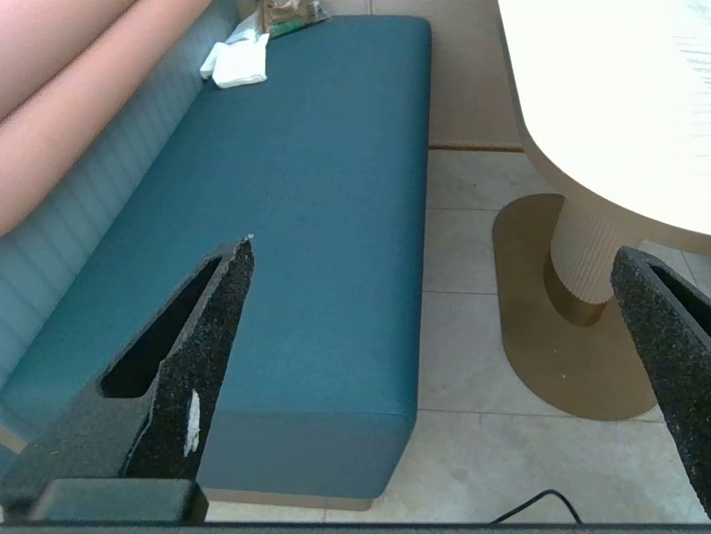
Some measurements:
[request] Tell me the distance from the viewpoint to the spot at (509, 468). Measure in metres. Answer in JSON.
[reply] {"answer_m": 0.911}
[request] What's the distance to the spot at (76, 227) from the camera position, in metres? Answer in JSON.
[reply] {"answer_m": 0.723}
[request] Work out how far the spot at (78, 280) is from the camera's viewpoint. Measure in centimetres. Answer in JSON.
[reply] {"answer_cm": 71.7}
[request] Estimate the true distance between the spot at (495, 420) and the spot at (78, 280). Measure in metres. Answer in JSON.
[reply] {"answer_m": 0.796}
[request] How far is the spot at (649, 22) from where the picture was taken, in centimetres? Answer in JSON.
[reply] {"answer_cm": 55.3}
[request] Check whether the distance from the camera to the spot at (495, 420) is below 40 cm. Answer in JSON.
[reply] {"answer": false}
